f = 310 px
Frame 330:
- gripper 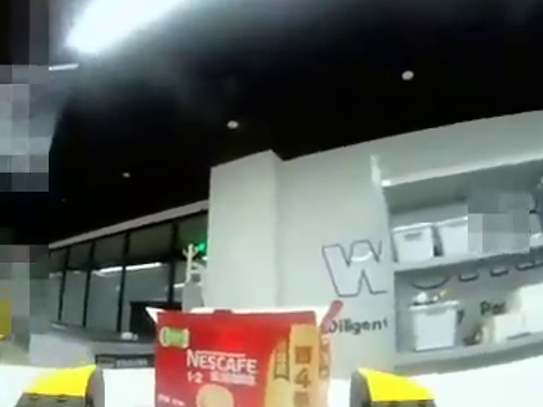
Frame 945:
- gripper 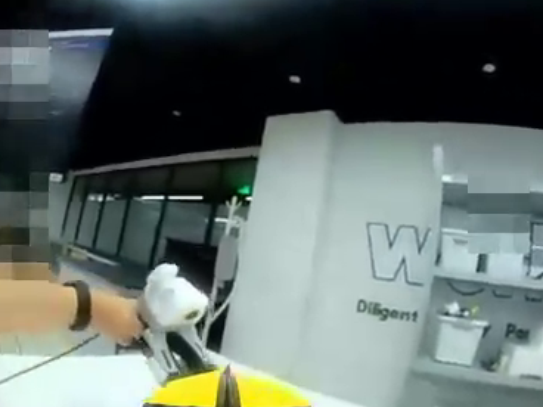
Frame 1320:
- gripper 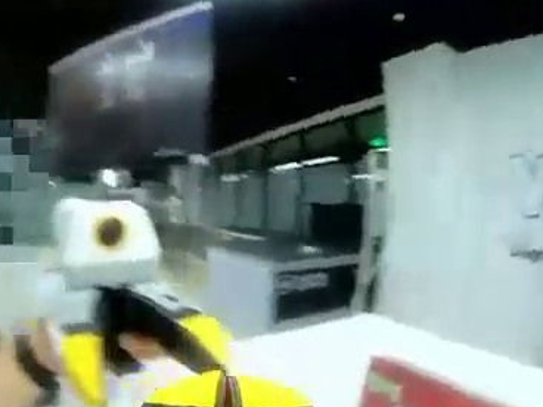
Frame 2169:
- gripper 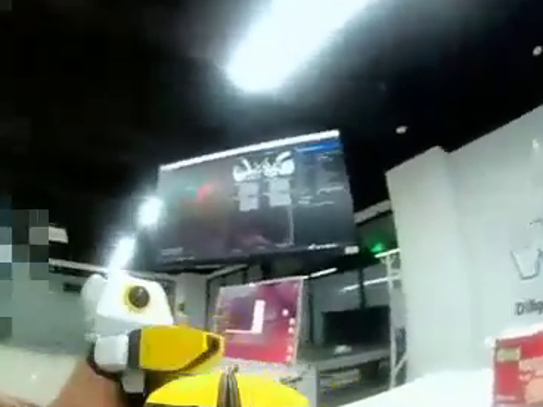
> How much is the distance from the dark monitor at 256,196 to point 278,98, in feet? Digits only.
5.7
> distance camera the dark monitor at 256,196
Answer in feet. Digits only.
2.9
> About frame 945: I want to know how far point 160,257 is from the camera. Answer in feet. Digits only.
13.5
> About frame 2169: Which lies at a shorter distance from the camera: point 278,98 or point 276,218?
point 276,218
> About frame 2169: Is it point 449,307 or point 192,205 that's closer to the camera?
point 192,205
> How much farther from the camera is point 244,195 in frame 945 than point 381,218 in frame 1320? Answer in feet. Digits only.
4.2
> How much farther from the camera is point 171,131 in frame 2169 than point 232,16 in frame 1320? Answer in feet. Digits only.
1.5
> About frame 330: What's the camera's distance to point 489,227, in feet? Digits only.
6.8
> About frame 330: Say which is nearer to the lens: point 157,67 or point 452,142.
point 157,67
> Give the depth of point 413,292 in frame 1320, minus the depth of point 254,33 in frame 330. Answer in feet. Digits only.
1.6
